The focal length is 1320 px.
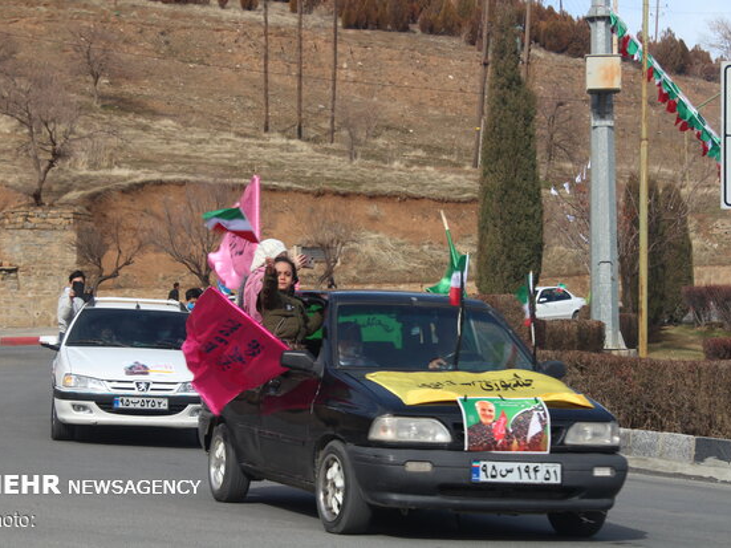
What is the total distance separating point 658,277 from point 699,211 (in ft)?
84.7

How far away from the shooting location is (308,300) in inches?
378

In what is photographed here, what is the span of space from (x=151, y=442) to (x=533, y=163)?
78.8ft

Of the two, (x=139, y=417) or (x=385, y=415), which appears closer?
(x=385, y=415)

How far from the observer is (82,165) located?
205ft

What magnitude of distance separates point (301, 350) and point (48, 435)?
7.27 metres

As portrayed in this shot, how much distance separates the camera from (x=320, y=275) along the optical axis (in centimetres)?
5631

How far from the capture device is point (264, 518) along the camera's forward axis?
29.5 feet

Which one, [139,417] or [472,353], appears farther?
[139,417]

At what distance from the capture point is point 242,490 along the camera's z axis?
9749 mm

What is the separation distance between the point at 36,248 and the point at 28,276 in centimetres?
187

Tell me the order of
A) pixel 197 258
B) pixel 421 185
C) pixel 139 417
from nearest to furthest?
pixel 139 417
pixel 197 258
pixel 421 185

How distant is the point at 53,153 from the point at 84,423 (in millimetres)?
41677

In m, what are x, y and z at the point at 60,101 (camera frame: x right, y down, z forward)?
(-13.04, -7.37, 56.23)

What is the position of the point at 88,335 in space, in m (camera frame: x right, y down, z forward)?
(-3.23, 0.71, 15.32)

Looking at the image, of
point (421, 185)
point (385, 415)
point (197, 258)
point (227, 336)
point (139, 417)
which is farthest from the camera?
point (421, 185)

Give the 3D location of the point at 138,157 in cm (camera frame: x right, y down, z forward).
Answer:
(-1141, -587, 6617)

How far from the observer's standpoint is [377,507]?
26.4 ft

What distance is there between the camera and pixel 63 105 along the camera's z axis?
5645cm

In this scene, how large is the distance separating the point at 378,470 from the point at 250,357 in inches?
79.8

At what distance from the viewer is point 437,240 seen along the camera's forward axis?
6519 centimetres

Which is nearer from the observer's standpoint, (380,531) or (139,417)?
(380,531)

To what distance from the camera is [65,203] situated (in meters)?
55.5
